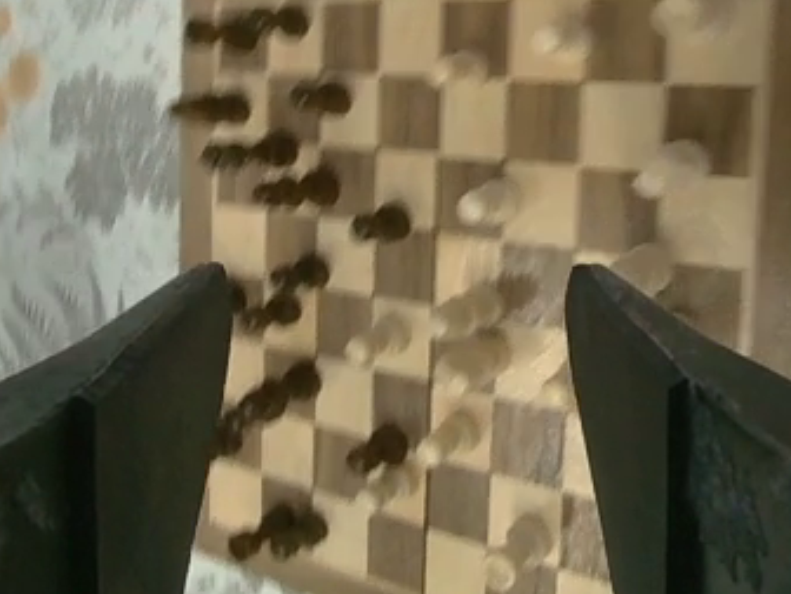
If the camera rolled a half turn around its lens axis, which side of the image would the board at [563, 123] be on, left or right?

left

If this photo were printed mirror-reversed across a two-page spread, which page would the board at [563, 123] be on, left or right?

left

